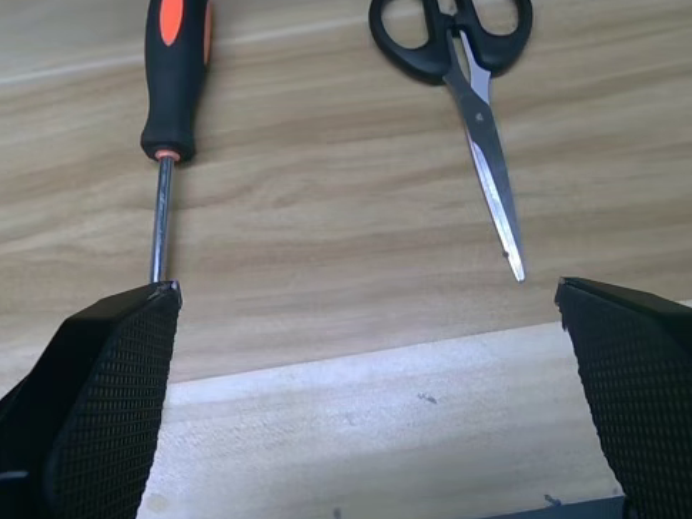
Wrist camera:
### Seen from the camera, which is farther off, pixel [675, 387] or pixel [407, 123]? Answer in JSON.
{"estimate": "pixel [407, 123]"}

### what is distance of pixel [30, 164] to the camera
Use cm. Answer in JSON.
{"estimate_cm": 22.4}

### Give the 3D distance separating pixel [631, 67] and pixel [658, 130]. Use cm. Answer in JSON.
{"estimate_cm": 3.0}

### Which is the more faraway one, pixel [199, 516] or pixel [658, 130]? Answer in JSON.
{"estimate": "pixel [658, 130]"}

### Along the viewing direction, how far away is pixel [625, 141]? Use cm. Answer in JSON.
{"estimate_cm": 21.8}

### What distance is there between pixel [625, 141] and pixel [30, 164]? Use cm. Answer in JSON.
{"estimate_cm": 23.8}

